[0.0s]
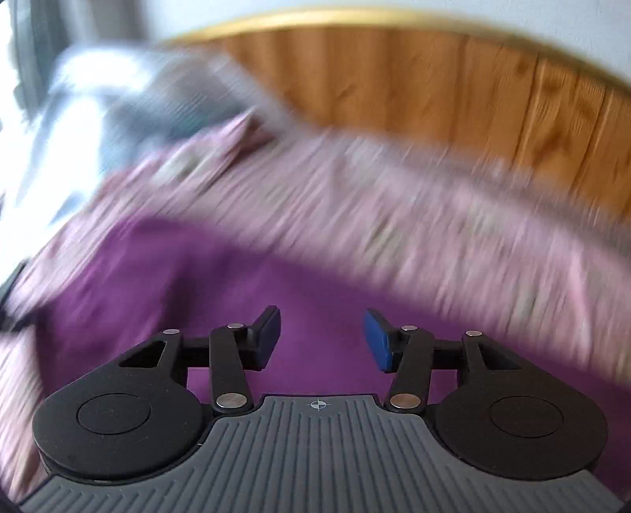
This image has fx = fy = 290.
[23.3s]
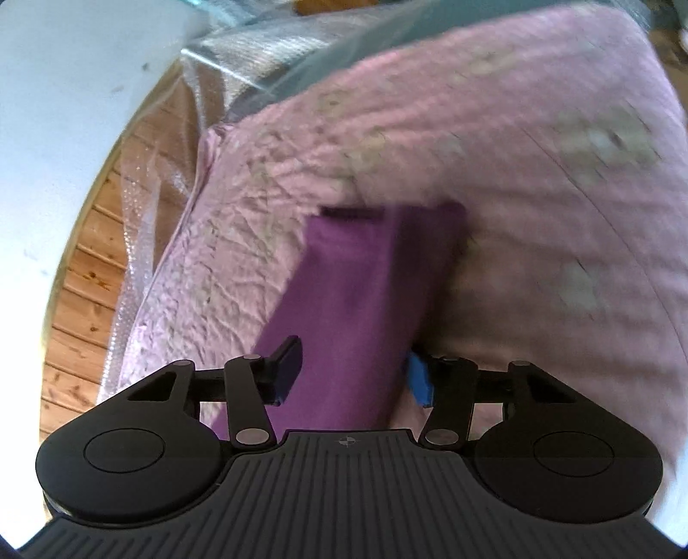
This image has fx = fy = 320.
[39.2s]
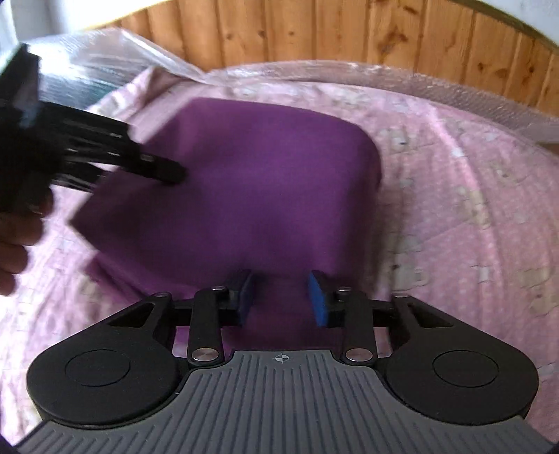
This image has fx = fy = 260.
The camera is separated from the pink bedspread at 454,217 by 230 millimetres.
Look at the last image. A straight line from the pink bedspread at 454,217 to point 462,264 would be 55 millimetres long.
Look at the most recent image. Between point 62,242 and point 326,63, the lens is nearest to point 62,242.
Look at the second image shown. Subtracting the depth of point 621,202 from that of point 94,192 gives 387 millimetres.
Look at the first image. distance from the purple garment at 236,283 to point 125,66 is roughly 526 millimetres
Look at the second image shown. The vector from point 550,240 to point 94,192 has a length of 720 millimetres.
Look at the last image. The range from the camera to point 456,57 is 269 millimetres.
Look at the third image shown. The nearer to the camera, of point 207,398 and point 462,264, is point 207,398.
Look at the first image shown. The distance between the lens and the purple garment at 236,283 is 278 millimetres.
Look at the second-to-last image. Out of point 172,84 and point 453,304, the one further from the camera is point 172,84.
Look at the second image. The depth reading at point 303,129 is 346 millimetres.
